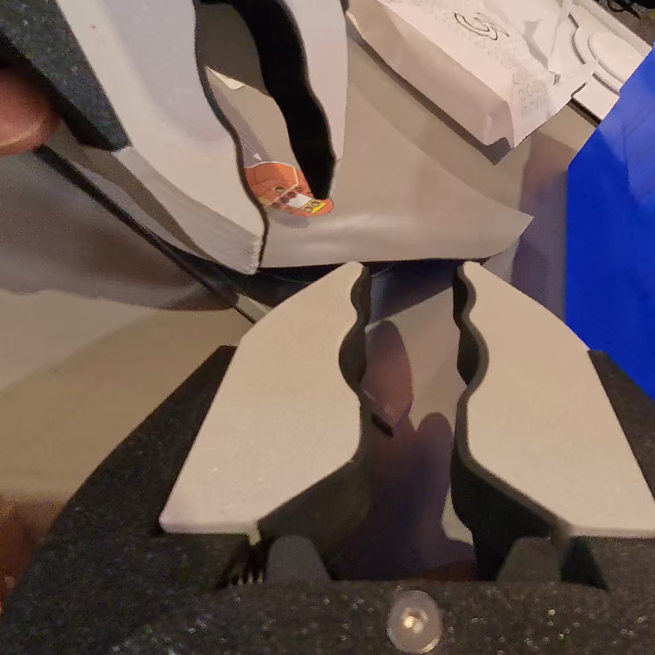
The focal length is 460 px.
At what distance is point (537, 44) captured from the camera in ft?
0.995

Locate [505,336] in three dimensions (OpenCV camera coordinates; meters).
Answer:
(0.038, 0.002, 0.092)

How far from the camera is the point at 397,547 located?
150 millimetres

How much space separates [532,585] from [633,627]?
0.011m

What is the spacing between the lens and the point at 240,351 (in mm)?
98

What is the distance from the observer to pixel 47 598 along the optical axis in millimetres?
63

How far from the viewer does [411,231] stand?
0.657ft

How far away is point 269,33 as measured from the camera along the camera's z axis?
0.414ft

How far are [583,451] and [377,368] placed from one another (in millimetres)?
107

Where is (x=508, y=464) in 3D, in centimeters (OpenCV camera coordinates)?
(2.8, 2.1, 6.8)

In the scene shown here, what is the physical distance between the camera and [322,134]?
0.468 ft

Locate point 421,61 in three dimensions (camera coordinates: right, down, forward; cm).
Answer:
(5.1, -14.1, 23.3)

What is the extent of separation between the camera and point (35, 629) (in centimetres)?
6.1

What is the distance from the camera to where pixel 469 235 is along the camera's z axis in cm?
20.8

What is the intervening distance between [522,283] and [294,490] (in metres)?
0.176
